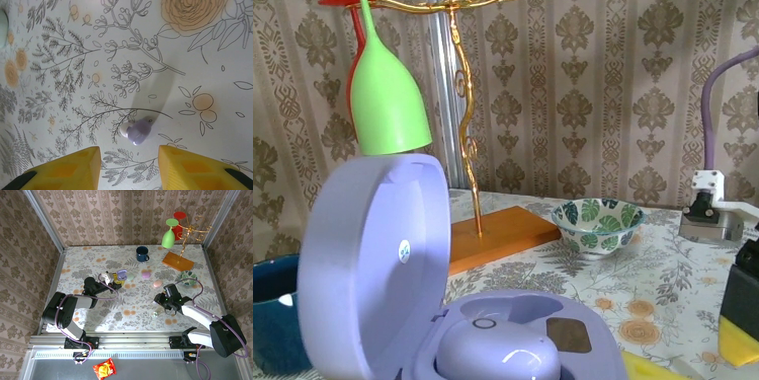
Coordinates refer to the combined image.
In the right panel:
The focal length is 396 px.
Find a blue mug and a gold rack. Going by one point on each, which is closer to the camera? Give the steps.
Blue mug: pixel (260, 318), depth ≈ 32.8 cm
Gold rack: pixel (469, 101), depth ≈ 49.2 cm
Depths: 32.8 < 49.2
Closer: blue mug
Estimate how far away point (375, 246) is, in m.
0.078
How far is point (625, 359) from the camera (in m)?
0.081
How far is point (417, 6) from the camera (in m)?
0.444
